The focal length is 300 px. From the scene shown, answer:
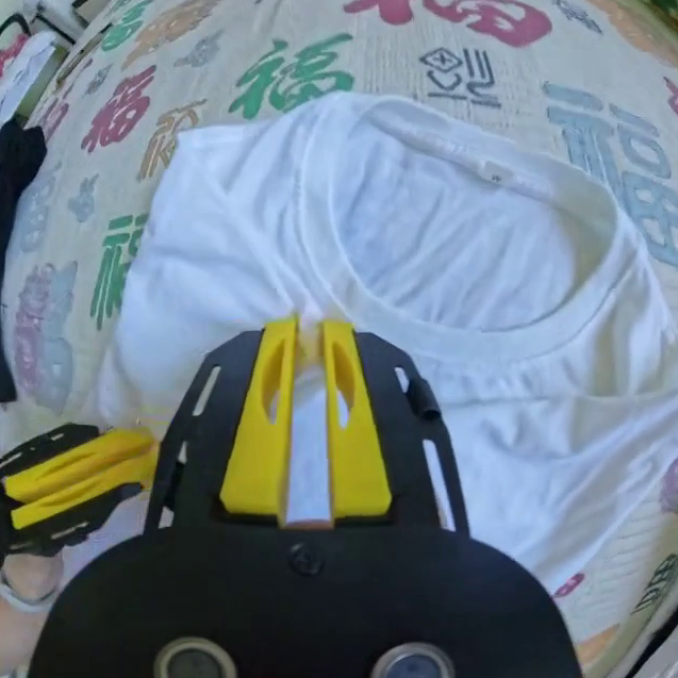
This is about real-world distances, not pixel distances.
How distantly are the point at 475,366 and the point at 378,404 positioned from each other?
0.234ft

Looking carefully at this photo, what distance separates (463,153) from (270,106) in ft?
0.408

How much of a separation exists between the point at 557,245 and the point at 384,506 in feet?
0.477

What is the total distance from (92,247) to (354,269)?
0.221 metres

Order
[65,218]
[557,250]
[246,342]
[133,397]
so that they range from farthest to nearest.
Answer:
[65,218], [133,397], [557,250], [246,342]

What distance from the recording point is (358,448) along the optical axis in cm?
7.1

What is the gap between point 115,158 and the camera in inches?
7.44

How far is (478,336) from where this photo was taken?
0.131 meters

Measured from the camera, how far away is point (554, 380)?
12.4 cm

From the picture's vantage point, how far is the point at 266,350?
98 millimetres

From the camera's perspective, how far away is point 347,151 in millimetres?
143

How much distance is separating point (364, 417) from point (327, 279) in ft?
0.272

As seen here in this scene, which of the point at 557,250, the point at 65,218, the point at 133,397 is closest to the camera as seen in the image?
the point at 557,250

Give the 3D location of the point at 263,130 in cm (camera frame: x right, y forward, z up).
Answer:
(-4.4, 15.2, 12.7)

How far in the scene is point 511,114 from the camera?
12.9 centimetres

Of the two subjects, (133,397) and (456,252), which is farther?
(133,397)

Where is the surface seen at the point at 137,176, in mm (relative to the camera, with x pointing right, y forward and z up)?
(-156, 179, 129)

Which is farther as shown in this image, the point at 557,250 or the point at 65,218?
the point at 65,218

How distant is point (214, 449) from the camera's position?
6.7 centimetres

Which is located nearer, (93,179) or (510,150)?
(510,150)

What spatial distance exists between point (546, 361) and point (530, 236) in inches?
2.39

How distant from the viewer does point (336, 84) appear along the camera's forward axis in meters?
0.148

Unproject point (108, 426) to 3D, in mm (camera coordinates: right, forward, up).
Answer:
(-169, 173, -66)
